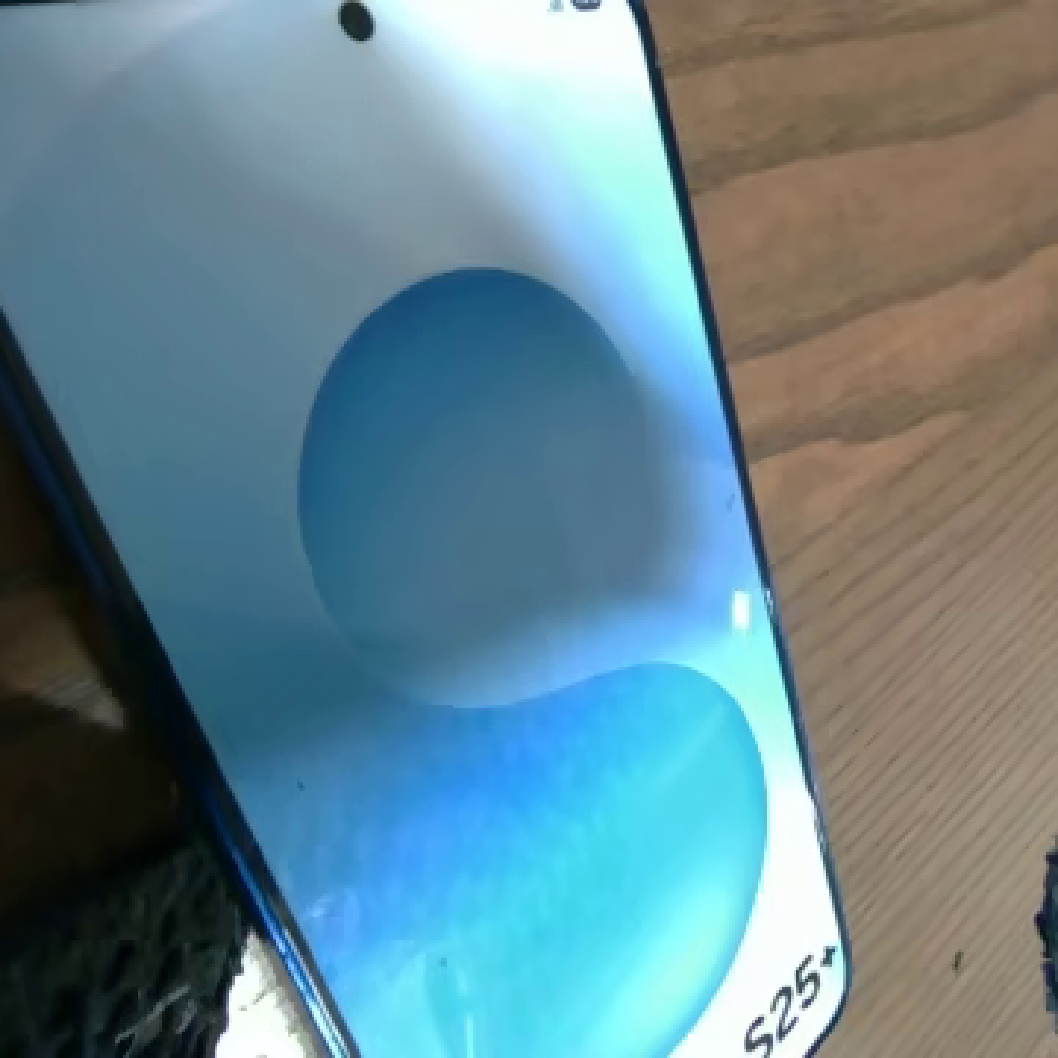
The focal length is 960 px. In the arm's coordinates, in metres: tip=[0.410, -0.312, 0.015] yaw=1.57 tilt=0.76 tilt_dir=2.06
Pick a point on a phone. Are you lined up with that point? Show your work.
Phone: pixel (304, 218)
Where the gripper would land if lowered straight down: (535, 807)
Error right in the picture ≈ -0.025 m
Error up in the picture ≈ 0.062 m
Picture right, in the arm's axes = (cos(yaw), sin(yaw)) = (cos(1.57), sin(1.57)) = (0.001, 1.000)
Picture up, in the arm's axes = (-sin(yaw), cos(yaw)) = (-1.000, 0.001)
Move = error right × picture right + error up × picture up = -0.025 × (0.001, 1.000) + 0.062 × (-1.000, 0.001) = (-0.062, -0.025) m
Target = tip + move = (0.410, -0.312) + (-0.062, -0.025) = (0.348, -0.337) m
Length of the move = √((-0.062)² + (-0.025)²) = 0.067 m
Lined up (within 0.02 m)? 0.067 ≥ 0.02, so no
